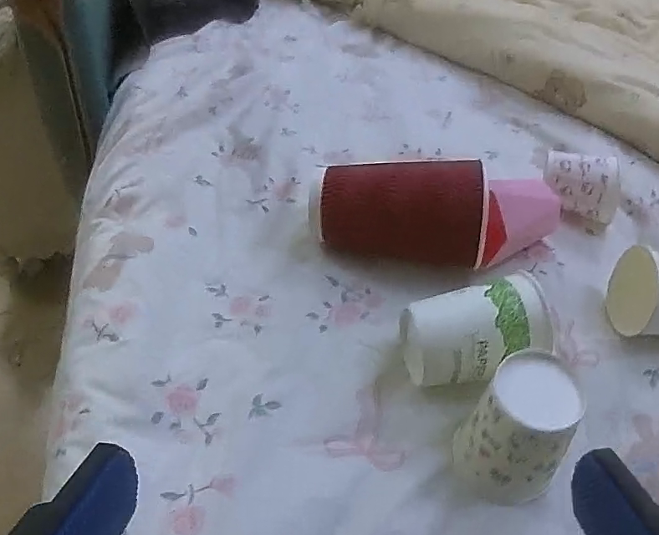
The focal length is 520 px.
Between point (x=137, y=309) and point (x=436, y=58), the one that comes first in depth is point (x=137, y=309).
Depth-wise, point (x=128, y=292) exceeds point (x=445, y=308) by 4.9 centimeters.
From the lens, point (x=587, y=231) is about 45.0 centimeters away.
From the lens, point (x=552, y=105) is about 59.7 centimeters away.
